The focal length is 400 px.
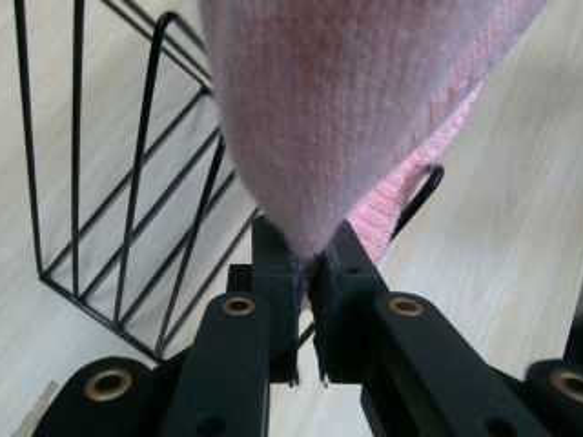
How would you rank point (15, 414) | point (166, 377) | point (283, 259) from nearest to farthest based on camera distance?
point (166, 377) < point (283, 259) < point (15, 414)

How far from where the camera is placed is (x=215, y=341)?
0.206ft

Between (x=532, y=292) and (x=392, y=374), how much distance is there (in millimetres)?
293

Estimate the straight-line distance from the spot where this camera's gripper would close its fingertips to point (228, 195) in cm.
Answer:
19.3

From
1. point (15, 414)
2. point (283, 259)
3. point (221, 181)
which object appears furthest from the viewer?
point (221, 181)

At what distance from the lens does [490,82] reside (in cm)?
37.2

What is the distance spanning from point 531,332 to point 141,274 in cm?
28.1

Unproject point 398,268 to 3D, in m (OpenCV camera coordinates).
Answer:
(0.078, 0.037, 0.298)

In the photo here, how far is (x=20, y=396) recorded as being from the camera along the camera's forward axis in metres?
0.23

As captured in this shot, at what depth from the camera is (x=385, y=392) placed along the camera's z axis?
0.243 ft

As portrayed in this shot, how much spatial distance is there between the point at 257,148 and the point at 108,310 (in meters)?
0.23

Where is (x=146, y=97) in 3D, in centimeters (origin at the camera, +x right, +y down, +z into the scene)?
(-5.3, -4.4, 14.0)

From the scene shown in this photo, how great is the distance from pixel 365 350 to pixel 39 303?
0.25 meters

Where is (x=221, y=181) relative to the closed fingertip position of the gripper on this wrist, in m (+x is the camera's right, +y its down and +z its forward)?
(-0.056, -0.036, 0.189)

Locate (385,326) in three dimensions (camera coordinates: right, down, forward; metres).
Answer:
(0.016, 0.019, 0.070)

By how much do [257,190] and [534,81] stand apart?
0.40 meters

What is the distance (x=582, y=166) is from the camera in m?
0.35

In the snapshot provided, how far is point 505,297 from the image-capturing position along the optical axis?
302mm

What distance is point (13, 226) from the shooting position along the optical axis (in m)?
0.27

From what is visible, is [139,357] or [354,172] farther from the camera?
[139,357]

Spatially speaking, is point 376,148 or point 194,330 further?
point 194,330

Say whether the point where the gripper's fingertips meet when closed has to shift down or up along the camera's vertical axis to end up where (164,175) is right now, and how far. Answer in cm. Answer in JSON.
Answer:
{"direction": "up", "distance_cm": 4.0}

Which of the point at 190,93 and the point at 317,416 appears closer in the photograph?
the point at 317,416

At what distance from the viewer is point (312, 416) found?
0.837ft

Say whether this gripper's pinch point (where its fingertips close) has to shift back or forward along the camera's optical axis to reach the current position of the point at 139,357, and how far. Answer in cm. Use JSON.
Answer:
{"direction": "forward", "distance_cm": 13.4}

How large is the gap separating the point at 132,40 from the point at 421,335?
1.179 feet

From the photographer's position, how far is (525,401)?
0.06m
